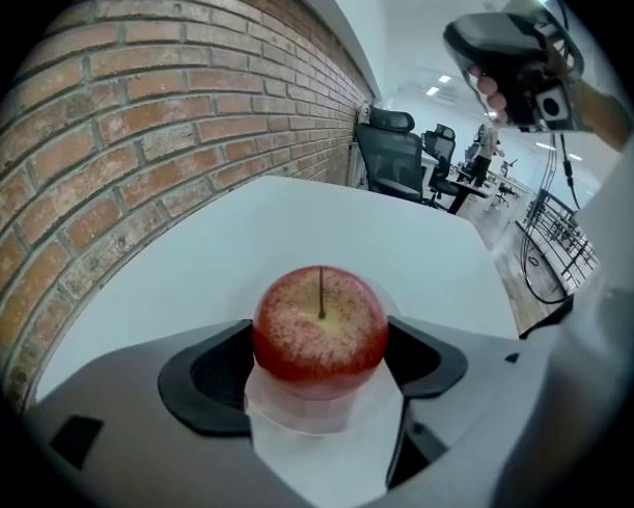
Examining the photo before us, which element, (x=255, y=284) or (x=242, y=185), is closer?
(x=255, y=284)

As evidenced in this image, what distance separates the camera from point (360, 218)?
0.27 meters

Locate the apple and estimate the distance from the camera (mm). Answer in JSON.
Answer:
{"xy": [319, 324], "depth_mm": 75}

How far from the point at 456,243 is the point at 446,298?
13.4 centimetres

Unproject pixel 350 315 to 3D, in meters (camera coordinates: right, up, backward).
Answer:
(0.017, -0.032, -0.078)

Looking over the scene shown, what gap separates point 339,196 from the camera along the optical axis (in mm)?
328

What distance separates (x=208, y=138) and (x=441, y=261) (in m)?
0.50

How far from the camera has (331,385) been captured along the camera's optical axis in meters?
0.07

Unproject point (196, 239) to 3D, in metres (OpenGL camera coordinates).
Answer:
(-0.203, 0.023, -0.225)

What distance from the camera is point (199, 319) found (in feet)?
0.45

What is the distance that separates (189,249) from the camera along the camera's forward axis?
0.21m

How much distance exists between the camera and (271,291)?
0.300 feet

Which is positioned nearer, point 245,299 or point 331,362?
point 331,362

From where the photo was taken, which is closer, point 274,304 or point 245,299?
point 274,304

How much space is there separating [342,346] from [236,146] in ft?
1.50

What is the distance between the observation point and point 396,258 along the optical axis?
20.0 cm

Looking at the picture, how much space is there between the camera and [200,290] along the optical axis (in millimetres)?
162

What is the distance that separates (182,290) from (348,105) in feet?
4.78

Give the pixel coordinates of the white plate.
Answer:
(301, 419)
